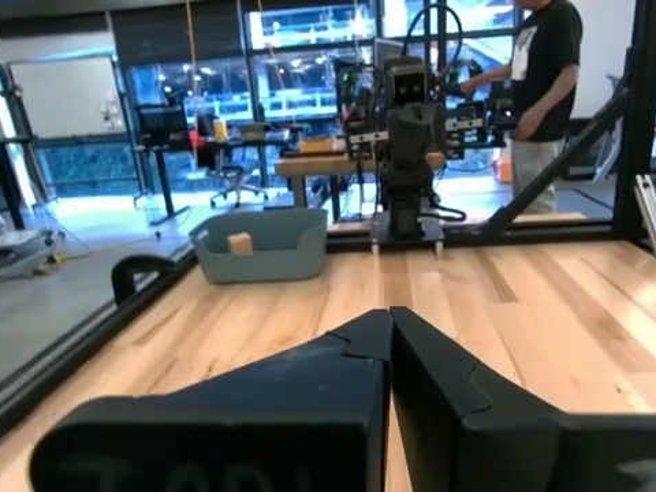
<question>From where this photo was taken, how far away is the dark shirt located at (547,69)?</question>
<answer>187 cm.</answer>
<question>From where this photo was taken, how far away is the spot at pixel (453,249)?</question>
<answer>74 cm.</answer>
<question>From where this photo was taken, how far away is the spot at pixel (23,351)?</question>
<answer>224 cm.</answer>
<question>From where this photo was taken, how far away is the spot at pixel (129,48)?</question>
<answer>414 cm.</answer>
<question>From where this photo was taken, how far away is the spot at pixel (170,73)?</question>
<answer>416 cm.</answer>
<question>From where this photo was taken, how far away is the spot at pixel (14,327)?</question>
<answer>254 cm.</answer>
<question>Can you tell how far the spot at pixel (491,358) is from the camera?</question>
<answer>43 cm.</answer>
